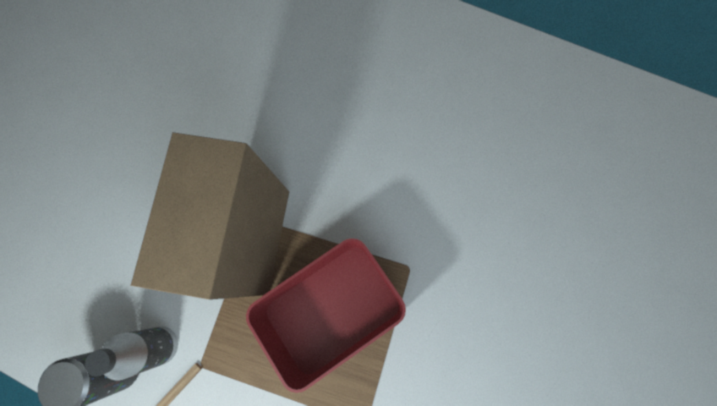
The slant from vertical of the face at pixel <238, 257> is 0°.
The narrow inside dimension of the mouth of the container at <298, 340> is 12 centimeters.
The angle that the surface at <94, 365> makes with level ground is 0°.
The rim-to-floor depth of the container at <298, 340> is 9 centimeters.
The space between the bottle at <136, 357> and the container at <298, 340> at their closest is 14 centimeters.
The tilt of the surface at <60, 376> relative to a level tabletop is 0°.
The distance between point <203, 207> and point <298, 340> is 29 centimeters.
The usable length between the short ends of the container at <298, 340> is 18 centimeters.
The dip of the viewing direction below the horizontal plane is 78°.
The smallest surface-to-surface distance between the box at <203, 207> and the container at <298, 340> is 1 centimeter.
